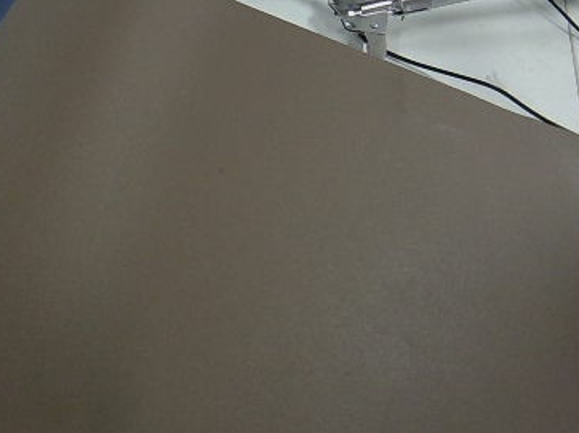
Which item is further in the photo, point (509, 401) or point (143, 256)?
point (509, 401)

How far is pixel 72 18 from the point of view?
33.6 cm

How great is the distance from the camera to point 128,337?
260mm

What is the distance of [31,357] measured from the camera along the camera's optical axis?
242 millimetres

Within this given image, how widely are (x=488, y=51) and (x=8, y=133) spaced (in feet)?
1.504

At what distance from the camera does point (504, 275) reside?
1.136ft

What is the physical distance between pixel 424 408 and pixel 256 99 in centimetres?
15.6

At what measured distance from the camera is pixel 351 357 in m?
0.291

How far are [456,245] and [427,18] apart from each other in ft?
1.121

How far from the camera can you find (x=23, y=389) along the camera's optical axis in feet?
0.773

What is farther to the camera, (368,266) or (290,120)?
(290,120)

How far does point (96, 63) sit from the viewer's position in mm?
326

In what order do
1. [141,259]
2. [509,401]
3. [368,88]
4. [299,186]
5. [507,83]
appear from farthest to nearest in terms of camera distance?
[507,83]
[368,88]
[299,186]
[509,401]
[141,259]

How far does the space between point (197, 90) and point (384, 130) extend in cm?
9.6

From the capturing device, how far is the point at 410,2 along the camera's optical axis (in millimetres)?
582

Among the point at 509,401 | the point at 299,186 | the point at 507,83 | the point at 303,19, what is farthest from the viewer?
the point at 507,83

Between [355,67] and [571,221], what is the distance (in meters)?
0.132

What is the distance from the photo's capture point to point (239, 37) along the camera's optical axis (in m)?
0.371

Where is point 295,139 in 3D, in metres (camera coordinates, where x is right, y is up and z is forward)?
(0.003, 0.036, 0.345)

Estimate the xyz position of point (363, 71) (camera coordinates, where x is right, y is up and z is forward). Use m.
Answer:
(0.039, 0.076, 0.393)

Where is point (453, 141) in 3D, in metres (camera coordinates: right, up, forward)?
(0.083, 0.038, 0.387)

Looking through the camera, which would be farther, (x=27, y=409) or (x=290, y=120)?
(x=290, y=120)

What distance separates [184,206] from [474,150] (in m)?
0.164
